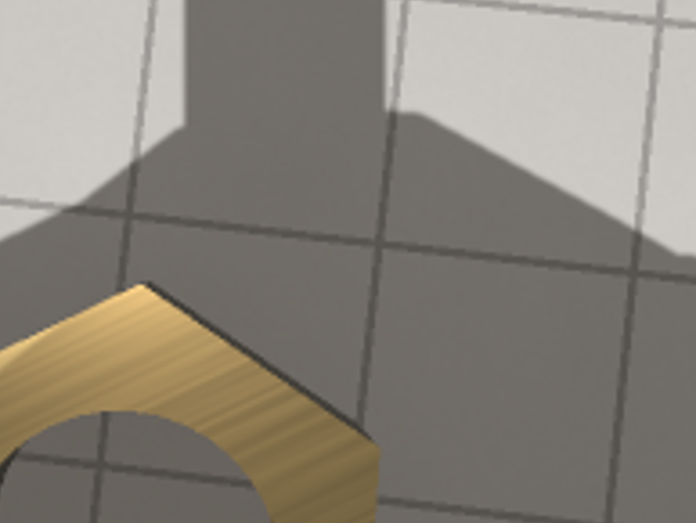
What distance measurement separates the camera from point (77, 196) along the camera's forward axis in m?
0.15

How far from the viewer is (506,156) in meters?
0.15

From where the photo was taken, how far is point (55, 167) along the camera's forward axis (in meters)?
0.15

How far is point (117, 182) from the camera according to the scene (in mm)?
147
